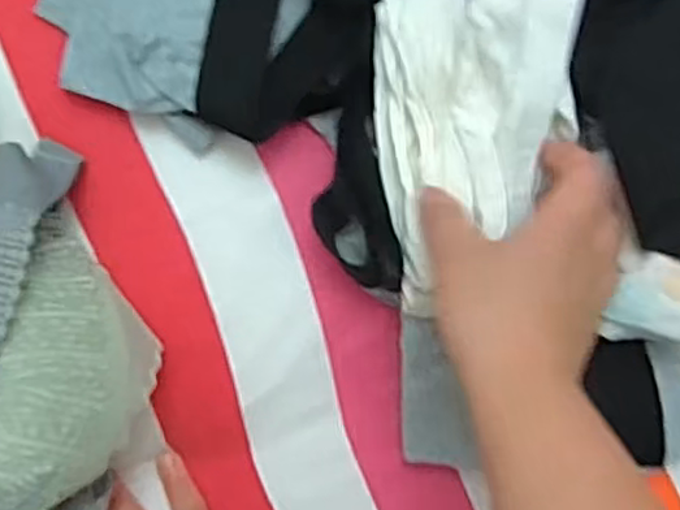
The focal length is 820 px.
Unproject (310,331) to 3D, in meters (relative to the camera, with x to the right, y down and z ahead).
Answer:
(-0.017, 0.040, 0.451)

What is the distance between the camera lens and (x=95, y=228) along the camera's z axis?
436 mm

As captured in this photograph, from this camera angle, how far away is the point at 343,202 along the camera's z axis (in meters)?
0.43

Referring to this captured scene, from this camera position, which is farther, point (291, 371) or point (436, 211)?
point (291, 371)

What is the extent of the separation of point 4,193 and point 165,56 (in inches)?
4.07

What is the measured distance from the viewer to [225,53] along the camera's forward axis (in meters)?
0.40

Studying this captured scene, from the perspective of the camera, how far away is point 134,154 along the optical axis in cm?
43.5

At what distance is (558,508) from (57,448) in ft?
0.71

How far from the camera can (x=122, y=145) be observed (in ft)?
1.42

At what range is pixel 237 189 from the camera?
44.1 centimetres

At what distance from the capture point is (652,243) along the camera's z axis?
0.40 metres

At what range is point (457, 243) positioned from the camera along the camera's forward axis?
36.7 centimetres

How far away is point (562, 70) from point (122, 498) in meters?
0.33

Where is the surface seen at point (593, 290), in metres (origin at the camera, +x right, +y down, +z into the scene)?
(0.113, 0.015, 0.383)

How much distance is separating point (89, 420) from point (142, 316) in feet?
0.22

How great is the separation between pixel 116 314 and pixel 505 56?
22.8cm

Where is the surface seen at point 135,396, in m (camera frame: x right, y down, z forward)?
(-0.103, 0.069, 0.412)

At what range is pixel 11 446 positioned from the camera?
0.37m

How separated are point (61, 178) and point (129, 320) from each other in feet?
0.26
